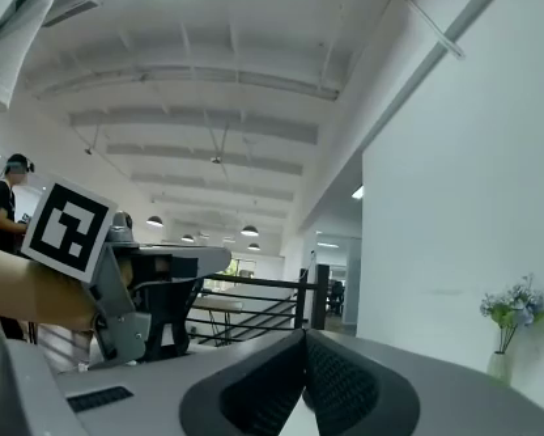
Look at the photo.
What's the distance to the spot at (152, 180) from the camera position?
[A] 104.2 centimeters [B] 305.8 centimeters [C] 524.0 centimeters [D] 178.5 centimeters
[C] 524.0 centimeters
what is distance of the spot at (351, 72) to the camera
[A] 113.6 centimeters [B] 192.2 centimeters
[B] 192.2 centimeters
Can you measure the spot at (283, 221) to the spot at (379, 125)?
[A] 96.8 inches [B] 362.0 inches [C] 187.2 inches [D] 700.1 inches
[C] 187.2 inches
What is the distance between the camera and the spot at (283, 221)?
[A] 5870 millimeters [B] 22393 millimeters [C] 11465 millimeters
[A] 5870 millimeters
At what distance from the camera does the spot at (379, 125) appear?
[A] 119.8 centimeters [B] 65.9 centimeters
[A] 119.8 centimeters
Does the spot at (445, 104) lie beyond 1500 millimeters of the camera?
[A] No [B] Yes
[A] No
